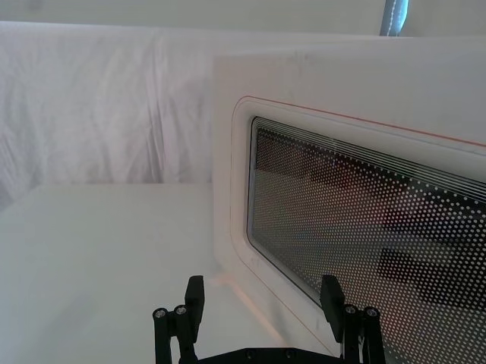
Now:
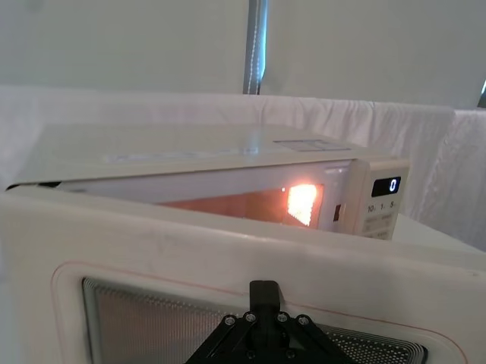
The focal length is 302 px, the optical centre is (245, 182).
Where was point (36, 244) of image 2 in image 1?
[242, 76]
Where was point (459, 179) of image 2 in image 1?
out of view
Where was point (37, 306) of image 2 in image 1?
[234, 132]
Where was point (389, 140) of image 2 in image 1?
out of view
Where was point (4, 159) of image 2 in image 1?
[178, 87]
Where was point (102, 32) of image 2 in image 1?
out of view
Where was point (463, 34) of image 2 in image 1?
out of view
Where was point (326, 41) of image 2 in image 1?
out of view
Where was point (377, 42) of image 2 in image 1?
out of view
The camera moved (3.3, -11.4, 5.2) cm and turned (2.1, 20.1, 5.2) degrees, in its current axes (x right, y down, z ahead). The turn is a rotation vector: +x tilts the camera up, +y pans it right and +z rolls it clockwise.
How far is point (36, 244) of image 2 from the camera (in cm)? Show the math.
In image 1: (242, 76)
Lens distortion: small
Without the rotation = (242, 76) rotated by (-2.1, -20.1, -5.2) degrees = (122, 87)
Disparity in y = 87 - 244 = -157 px
Pixels from centre = 87 - 182 = -95 px
Depth = (focal length × move down - pixels from centre × move ahead) / disparity = (302 × (-11.4) - (-95) × 5.2) / (-157) = (-3442.8 - (-494)) / (-157) = -2948.8 / (-157) = 18.8 cm
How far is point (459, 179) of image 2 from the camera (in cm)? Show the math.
In image 1: out of view, so can't triangulate
Depth by eye ≈ 112.1 cm
